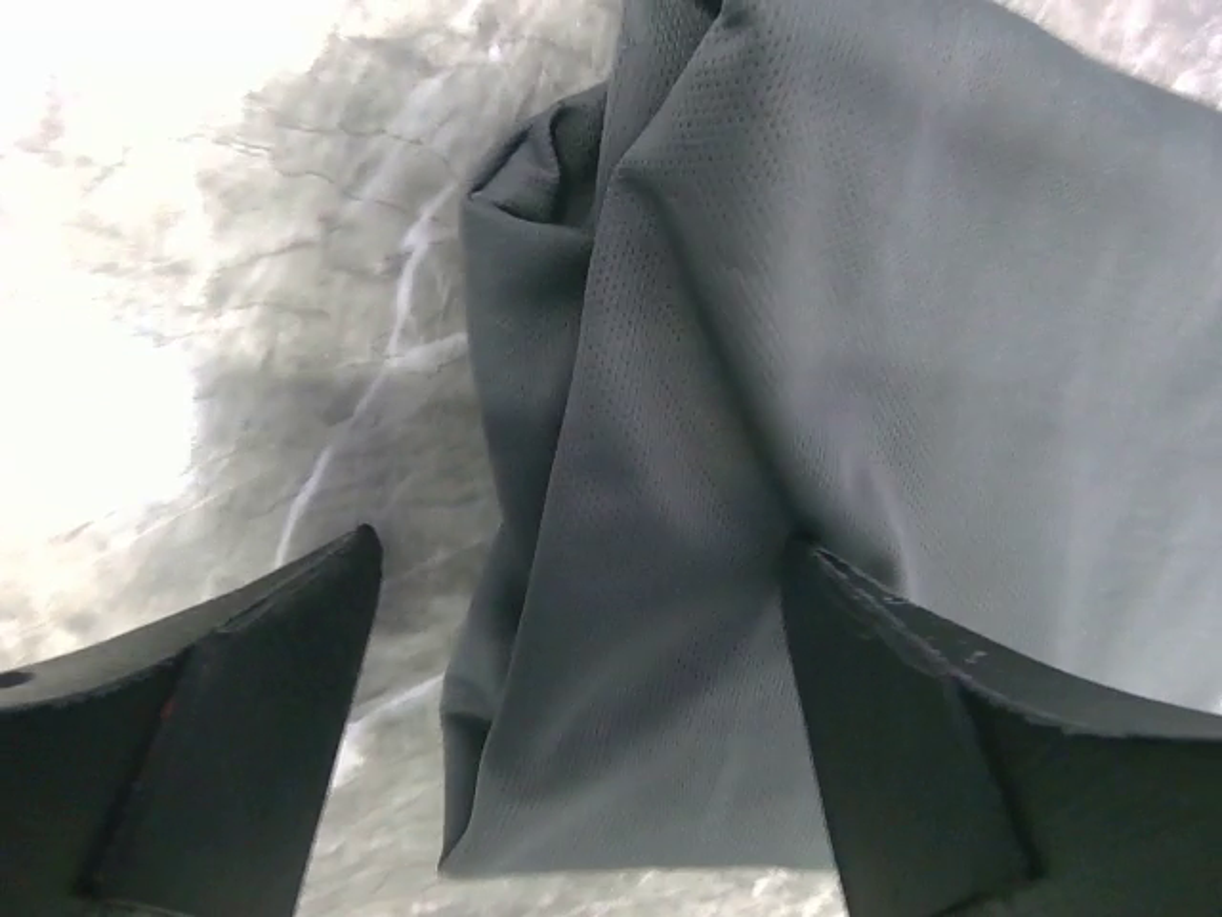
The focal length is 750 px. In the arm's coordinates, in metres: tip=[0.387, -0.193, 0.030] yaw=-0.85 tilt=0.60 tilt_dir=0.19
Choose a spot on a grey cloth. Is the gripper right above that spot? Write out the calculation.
Grey cloth: pixel (854, 277)
Spot straight below the gripper: (578, 552)
Gap right in the picture ~ 0.045 m
Gap up in the picture ~ 0.054 m
Picture right, in the arm's axes = (cos(yaw), sin(yaw)) = (cos(-0.85), sin(-0.85)) = (0.660, -0.751)
Picture up, in the arm's axes = (-sin(yaw), cos(yaw)) = (0.751, 0.660)
Move = gap right * picture right + gap up * picture up = 0.045 * (0.660, -0.751) + 0.054 * (0.751, 0.660) = (0.070, 0.002) m
New position = tip + move = (0.387, -0.193) + (0.070, 0.002) = (0.457, -0.191) m
Length of the move = sqrt(0.070**2 + 0.002**2) = 0.070 m
Lined up (within 0.02 m)? 0.070 >= 0.02, so no
